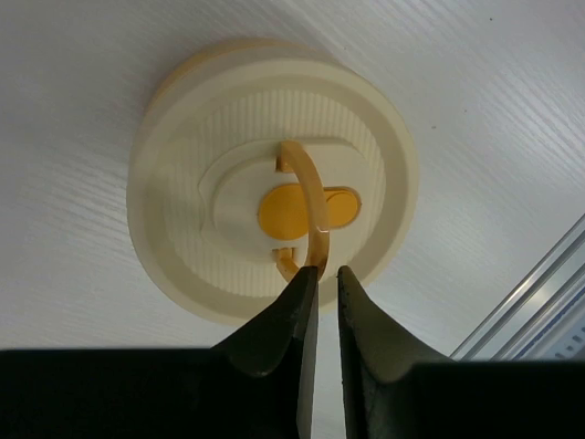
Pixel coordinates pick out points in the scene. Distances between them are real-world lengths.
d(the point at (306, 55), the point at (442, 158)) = 13.5 cm.
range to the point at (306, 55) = 15.1 cm.
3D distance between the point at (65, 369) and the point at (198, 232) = 13.5 cm.
